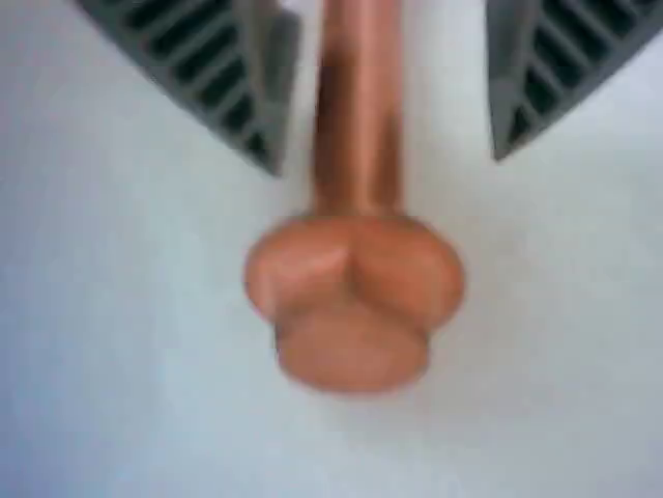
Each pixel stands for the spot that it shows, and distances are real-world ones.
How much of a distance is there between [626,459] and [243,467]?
0.480 feet

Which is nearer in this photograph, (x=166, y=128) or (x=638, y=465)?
(x=166, y=128)

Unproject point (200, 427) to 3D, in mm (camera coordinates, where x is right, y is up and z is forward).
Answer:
(-44, -68, 173)

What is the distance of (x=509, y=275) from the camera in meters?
0.128

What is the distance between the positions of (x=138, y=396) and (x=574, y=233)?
14.6cm

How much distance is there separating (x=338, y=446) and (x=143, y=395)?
7.3cm

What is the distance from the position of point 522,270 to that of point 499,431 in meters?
0.073

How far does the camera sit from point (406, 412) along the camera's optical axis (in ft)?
0.537

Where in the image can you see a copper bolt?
[352, 301]

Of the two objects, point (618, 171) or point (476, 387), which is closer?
point (618, 171)

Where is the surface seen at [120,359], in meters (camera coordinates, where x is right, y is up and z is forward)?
(-0.065, -0.038, 0.154)

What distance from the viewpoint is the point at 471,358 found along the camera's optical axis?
146mm

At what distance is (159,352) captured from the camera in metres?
0.152

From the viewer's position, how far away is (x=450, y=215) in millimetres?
119

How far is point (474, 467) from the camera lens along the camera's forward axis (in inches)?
7.20

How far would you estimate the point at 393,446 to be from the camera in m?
0.176

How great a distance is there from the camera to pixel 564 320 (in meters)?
0.135
